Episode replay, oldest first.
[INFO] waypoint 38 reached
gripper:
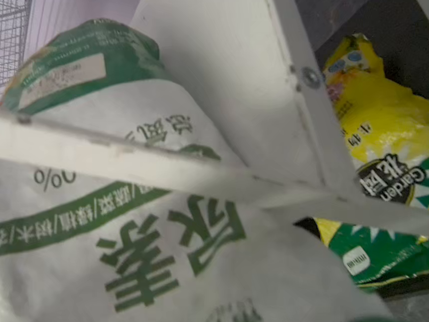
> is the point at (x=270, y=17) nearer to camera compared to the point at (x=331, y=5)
yes
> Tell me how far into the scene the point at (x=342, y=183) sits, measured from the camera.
approx. 3.8 inches
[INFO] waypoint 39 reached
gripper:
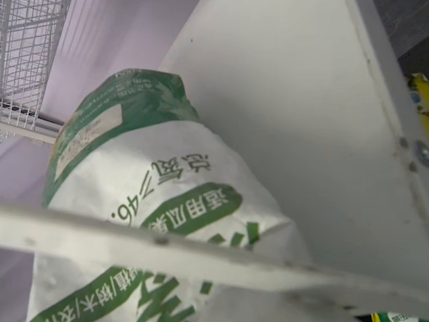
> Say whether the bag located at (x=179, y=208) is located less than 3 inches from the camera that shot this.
no
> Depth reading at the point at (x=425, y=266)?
approx. 3.4 inches
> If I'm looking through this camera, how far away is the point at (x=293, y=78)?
approx. 5.2 inches
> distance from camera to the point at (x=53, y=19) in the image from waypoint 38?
approx. 19.0 inches
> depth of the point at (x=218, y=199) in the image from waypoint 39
approx. 3.6 inches
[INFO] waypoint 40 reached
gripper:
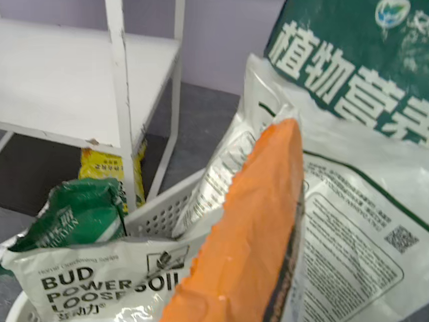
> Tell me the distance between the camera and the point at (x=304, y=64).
approx. 12.0 inches
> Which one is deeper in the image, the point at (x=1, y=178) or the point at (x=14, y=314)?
the point at (x=1, y=178)
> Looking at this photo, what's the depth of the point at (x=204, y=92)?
approx. 27.4 inches
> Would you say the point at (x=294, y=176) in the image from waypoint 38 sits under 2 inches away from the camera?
no
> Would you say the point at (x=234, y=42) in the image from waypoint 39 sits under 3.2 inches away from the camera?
no
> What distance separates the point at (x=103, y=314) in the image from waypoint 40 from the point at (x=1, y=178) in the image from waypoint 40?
approx. 13.3 inches
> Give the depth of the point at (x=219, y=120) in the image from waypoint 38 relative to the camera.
approx. 5.0 inches
